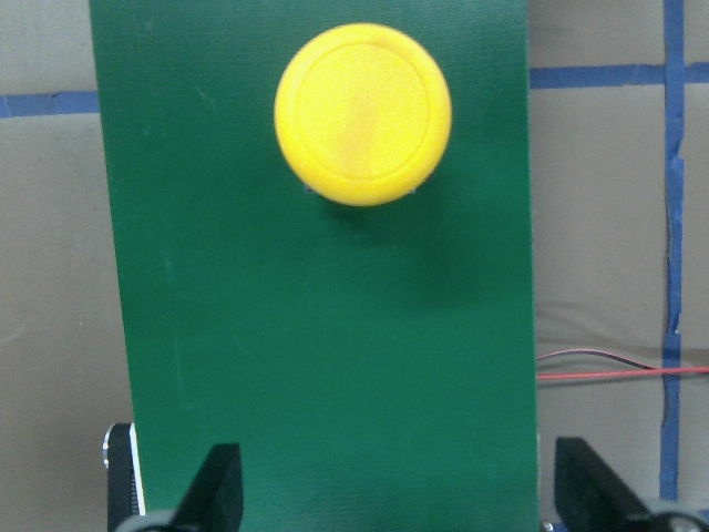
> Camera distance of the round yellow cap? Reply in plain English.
I'd say 13.2 centimeters.
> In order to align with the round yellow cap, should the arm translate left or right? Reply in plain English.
I'm going with left.
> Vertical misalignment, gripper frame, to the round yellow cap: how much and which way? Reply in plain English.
The round yellow cap is 10.1 centimeters up.
